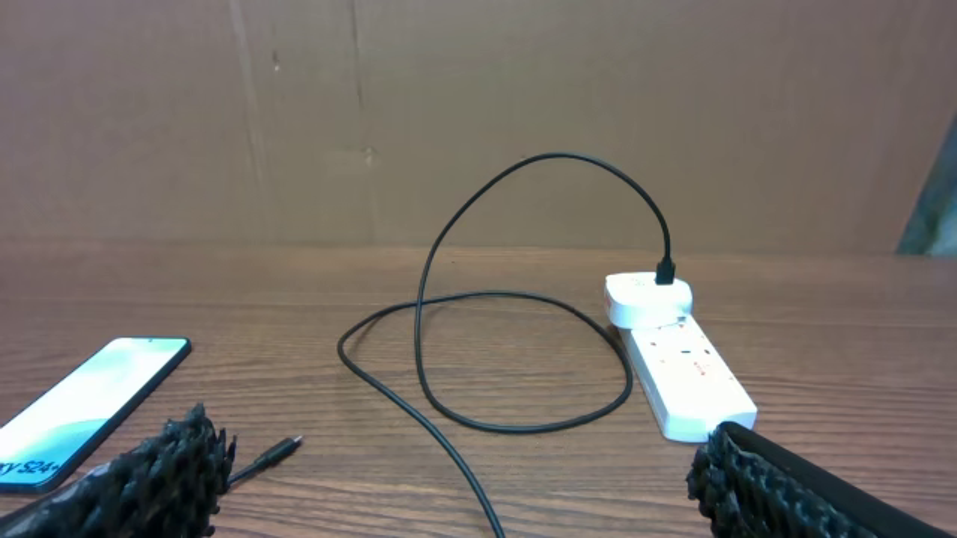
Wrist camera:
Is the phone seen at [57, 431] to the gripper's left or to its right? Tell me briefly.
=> Left for the phone seen at [57, 431].
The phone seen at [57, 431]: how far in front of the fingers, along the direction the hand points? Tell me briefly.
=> 7.2 in from the fingertips.
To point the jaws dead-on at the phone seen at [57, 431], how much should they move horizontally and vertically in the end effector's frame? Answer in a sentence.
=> Shift 11.5 in to the left and 6.8 in down.
